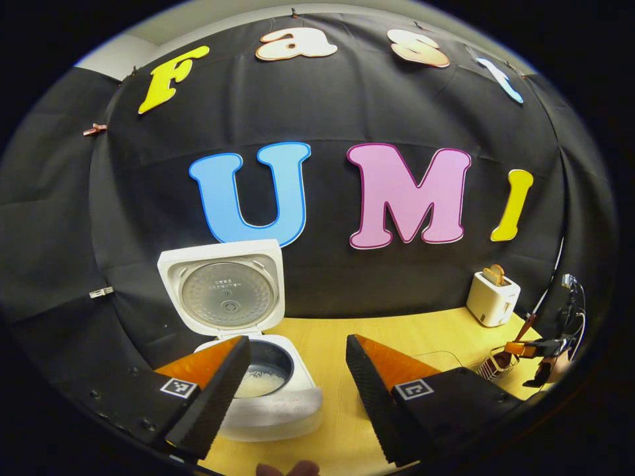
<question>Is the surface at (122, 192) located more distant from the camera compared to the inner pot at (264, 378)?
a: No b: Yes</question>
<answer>b</answer>
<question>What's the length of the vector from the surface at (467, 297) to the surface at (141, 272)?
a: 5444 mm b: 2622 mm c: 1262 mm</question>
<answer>c</answer>
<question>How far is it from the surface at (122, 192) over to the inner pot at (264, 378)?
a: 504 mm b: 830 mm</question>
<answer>b</answer>
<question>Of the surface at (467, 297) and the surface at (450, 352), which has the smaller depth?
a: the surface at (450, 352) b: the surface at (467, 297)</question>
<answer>a</answer>
